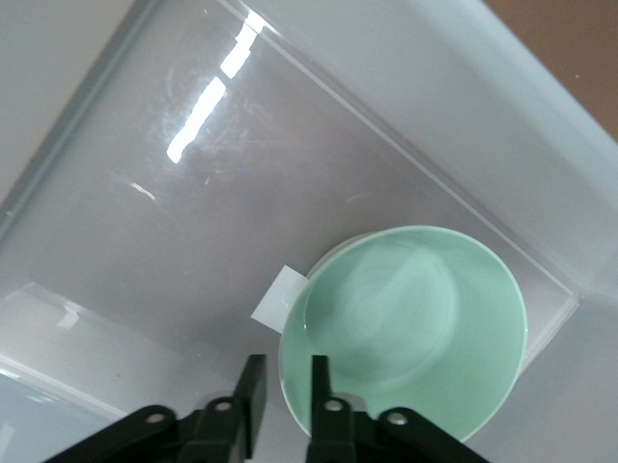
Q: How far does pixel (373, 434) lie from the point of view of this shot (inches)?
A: 4.3 inches
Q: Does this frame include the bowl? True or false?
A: true
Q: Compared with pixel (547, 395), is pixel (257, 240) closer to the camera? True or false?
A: true
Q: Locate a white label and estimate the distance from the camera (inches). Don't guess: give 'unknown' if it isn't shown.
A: (277, 300), 8.1 inches
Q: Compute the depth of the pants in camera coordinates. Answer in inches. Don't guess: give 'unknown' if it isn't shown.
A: unknown
